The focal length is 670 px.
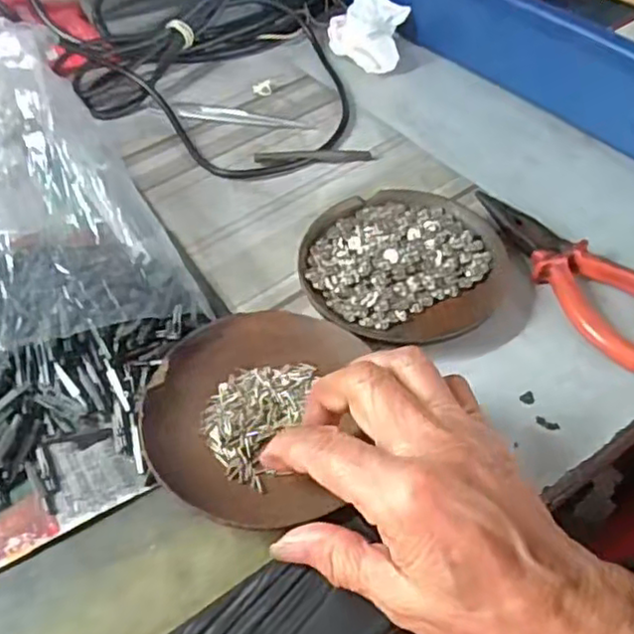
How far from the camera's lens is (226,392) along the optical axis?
1.071 ft

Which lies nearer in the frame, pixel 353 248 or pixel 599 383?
pixel 599 383

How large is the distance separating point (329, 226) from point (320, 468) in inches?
7.35

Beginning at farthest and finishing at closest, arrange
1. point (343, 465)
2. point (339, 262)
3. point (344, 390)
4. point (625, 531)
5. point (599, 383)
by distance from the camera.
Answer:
point (625, 531), point (339, 262), point (599, 383), point (344, 390), point (343, 465)

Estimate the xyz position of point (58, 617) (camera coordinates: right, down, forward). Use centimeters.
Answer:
(-10.3, 12.0, 27.1)

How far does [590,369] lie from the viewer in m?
0.348

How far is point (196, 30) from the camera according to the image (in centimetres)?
53.6

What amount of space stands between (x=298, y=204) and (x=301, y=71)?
16.0cm

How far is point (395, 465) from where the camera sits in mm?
232

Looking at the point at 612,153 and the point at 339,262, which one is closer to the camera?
the point at 339,262

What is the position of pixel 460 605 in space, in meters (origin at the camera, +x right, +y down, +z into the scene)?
(0.047, 0.095, 0.222)

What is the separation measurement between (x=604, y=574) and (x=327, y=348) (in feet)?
0.526

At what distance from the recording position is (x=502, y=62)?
504 mm

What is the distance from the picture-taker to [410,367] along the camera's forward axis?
267mm

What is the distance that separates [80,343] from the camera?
33.8 centimetres

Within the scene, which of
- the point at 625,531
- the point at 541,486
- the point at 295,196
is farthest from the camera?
the point at 625,531

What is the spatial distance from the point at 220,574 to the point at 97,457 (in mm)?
84

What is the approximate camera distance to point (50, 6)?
588mm

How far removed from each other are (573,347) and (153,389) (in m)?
0.218

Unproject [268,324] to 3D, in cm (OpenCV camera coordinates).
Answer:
(-2.5, 0.4, 35.1)

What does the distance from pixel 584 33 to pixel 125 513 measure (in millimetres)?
395

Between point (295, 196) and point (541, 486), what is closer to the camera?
point (541, 486)

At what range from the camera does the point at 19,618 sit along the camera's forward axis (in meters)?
0.269
